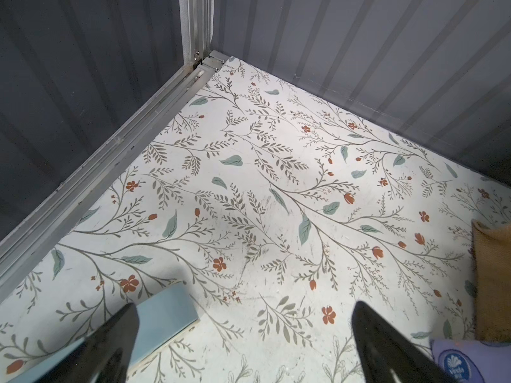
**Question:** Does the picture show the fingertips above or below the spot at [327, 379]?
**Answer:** above

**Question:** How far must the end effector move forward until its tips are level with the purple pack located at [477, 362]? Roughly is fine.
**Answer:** about 5 cm

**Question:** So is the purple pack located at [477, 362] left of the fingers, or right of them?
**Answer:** right

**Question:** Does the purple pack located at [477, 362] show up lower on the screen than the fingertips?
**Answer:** yes

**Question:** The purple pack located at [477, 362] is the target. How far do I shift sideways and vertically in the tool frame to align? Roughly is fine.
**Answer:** right by 21 cm, then down by 13 cm

